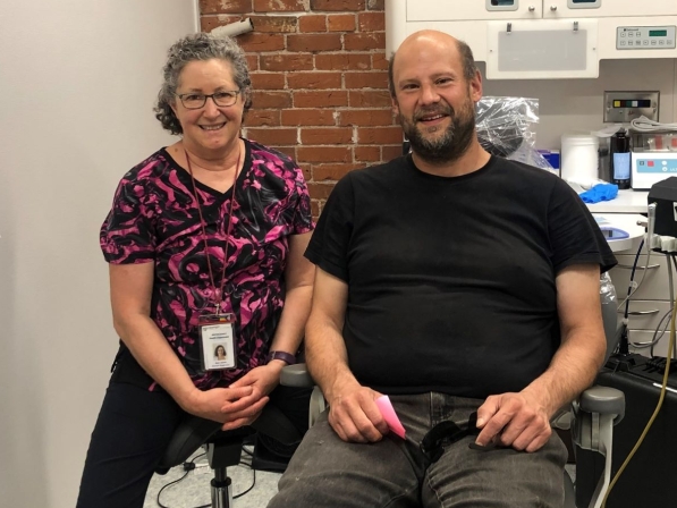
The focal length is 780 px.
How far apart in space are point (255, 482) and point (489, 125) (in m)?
1.37

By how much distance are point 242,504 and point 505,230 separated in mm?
1283

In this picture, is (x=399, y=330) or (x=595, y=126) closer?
(x=399, y=330)

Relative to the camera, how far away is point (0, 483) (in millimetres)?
1867

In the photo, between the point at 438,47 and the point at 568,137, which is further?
the point at 568,137

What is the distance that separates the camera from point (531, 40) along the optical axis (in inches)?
104

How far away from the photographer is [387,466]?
1.41 metres

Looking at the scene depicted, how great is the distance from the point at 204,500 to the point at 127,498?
85cm

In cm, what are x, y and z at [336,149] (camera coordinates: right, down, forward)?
(-1, -43, 316)

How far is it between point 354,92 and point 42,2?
1360mm

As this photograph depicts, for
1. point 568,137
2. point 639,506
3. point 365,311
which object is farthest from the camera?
point 568,137

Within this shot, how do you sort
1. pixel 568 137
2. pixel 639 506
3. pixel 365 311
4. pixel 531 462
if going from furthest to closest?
1. pixel 568 137
2. pixel 639 506
3. pixel 365 311
4. pixel 531 462

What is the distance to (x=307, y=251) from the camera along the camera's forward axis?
1.74m

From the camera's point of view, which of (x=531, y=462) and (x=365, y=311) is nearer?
(x=531, y=462)

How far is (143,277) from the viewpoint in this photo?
5.52 feet

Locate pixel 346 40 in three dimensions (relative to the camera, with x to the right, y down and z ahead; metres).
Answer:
(0.03, -0.84, 3.07)

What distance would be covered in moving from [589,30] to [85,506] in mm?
2106

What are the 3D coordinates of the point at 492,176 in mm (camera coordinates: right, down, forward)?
(331, -167, 1656)

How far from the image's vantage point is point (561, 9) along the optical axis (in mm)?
2598

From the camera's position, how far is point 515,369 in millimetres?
1501

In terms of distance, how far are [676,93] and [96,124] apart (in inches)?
80.3

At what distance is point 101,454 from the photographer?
5.23 feet

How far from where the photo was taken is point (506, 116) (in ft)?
8.12
